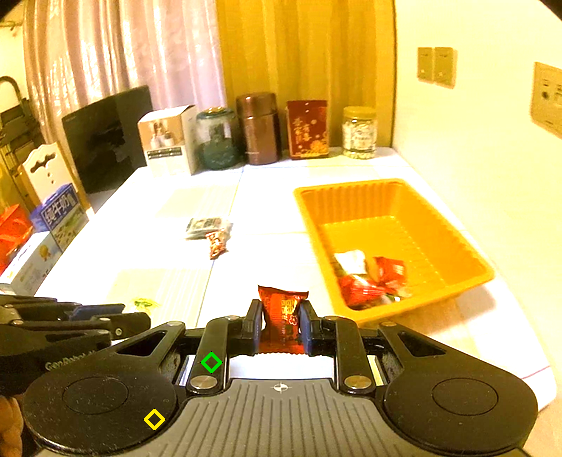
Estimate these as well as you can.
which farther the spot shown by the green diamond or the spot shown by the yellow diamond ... the spot shown by the green diamond
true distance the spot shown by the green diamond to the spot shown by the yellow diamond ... 1.0 inches
